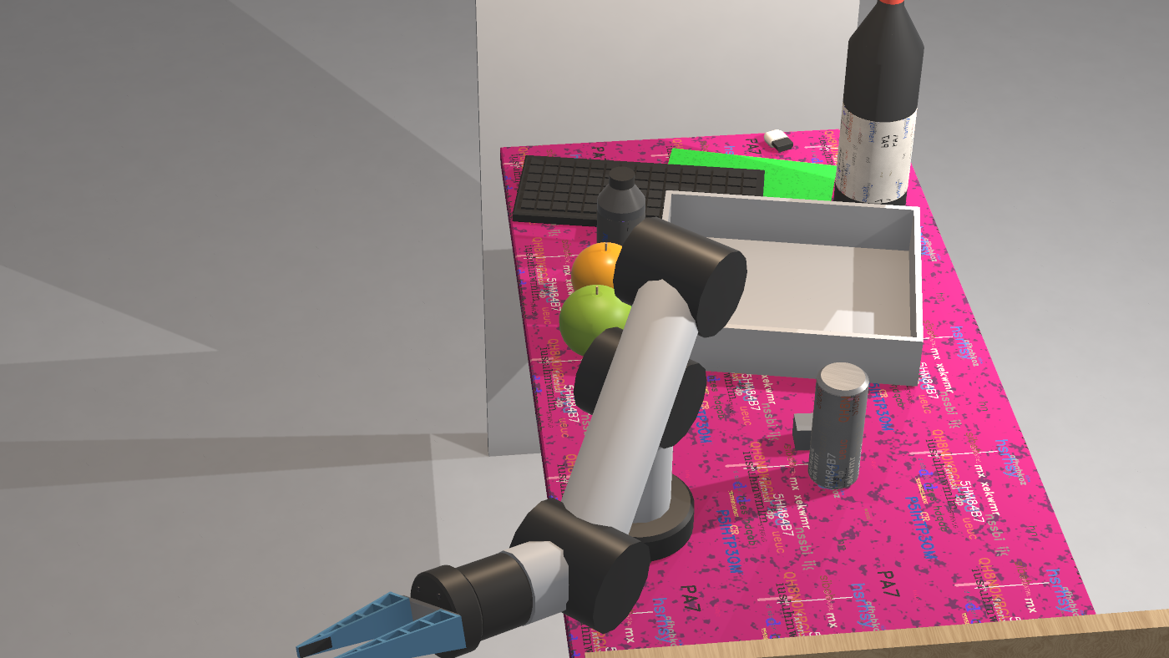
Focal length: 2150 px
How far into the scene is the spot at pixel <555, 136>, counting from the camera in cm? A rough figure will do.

That's 309 centimeters.

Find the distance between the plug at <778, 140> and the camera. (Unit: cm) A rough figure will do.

Depth: 274 centimeters.

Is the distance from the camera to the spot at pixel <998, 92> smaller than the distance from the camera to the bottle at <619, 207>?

No.

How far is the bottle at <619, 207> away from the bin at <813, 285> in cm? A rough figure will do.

Somewhere around 25 centimeters.

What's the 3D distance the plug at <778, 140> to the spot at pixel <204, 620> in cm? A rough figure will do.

approx 113 centimeters

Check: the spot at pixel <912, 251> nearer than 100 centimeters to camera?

No.

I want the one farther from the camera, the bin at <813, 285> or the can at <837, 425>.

The farther one is the bin.

